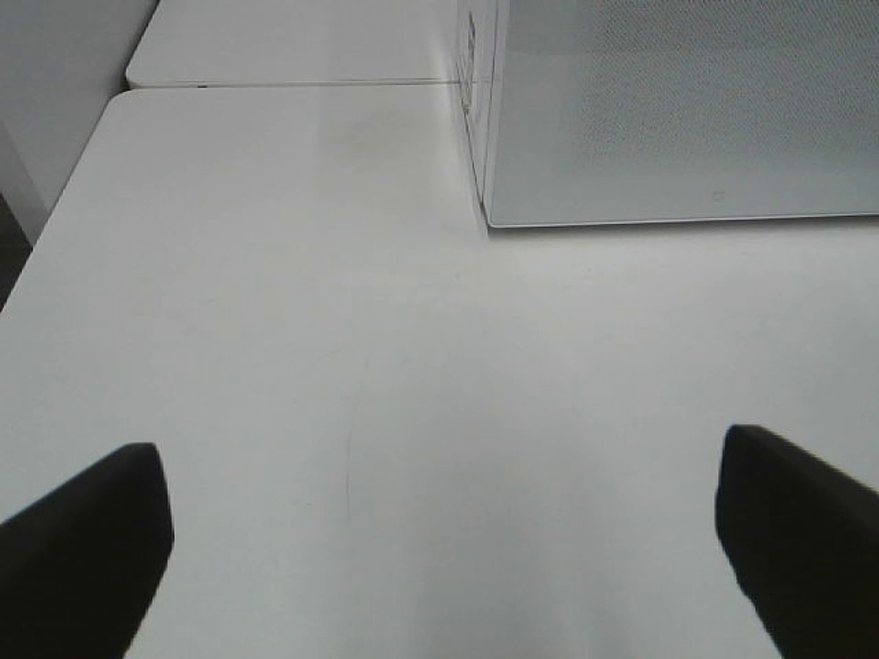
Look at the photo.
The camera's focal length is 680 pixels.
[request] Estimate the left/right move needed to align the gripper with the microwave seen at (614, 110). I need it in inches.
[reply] right: 5.0
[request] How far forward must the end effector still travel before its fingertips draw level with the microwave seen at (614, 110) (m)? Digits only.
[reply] 0.380
